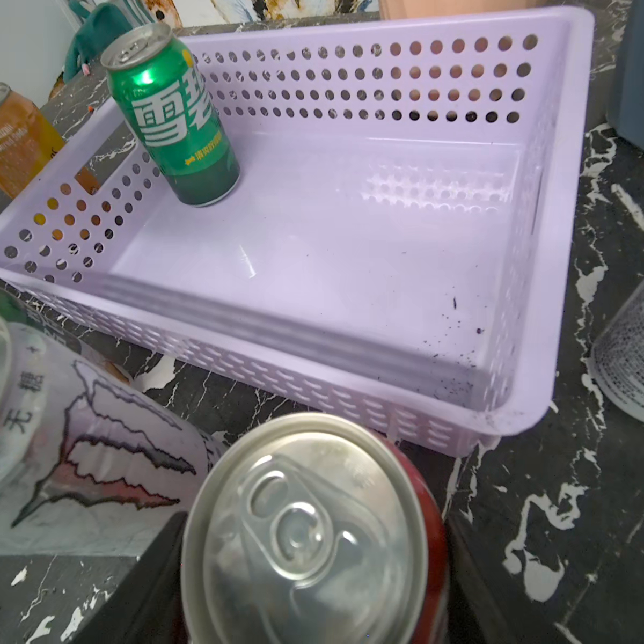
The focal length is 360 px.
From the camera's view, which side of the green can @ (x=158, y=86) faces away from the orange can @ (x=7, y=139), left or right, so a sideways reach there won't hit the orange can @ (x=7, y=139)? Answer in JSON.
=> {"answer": "right"}
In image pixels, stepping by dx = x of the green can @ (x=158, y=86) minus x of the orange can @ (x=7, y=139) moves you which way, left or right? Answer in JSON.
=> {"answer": "right"}
